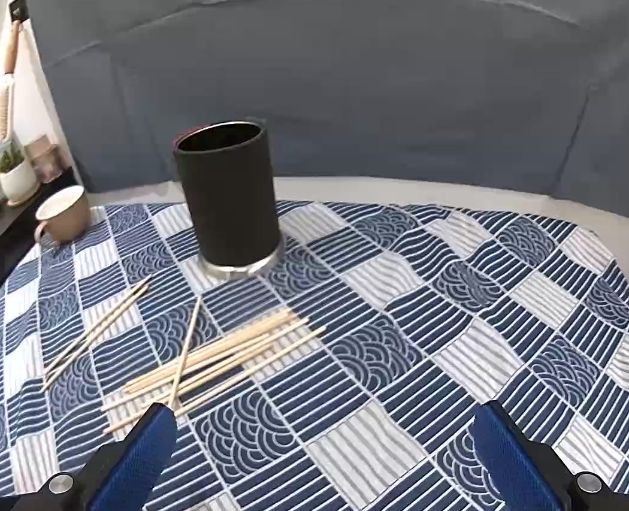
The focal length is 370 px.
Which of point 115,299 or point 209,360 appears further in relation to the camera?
point 115,299

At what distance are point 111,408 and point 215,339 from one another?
0.132m

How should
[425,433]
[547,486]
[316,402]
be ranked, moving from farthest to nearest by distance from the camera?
[316,402] → [425,433] → [547,486]

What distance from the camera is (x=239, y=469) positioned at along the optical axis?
25.6 centimetres

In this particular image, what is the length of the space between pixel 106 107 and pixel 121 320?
420 millimetres

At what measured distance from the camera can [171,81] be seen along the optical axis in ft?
1.712

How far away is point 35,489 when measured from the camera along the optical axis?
0.733ft

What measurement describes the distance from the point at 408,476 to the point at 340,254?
0.279m

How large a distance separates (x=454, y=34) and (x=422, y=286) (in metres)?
0.351

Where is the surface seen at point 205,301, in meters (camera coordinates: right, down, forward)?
(-0.126, 0.051, 0.411)

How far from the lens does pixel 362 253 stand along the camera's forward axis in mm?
458

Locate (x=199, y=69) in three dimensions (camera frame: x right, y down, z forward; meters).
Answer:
(-0.177, -0.295, 0.506)

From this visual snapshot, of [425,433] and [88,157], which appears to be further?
[88,157]

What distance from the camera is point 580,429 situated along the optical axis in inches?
9.70

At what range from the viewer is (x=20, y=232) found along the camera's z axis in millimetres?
531

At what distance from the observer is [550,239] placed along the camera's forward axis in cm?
44.7

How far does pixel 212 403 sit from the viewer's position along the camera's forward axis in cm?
30.7

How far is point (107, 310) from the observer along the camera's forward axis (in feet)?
1.340

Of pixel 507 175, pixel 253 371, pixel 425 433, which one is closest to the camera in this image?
pixel 425 433

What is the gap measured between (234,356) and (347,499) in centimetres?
17.2

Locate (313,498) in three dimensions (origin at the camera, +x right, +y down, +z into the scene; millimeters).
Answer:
(-1, 182, 235)

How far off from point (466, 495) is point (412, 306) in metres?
0.206

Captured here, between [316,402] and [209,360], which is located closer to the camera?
[316,402]
